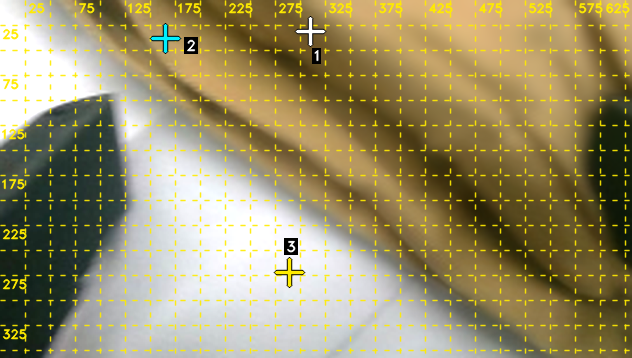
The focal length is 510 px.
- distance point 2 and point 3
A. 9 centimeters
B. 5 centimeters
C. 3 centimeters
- B
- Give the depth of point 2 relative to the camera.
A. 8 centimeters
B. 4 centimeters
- A
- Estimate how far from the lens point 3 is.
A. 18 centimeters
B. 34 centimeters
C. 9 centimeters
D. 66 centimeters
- C
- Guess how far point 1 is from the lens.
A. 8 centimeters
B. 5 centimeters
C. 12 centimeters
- A
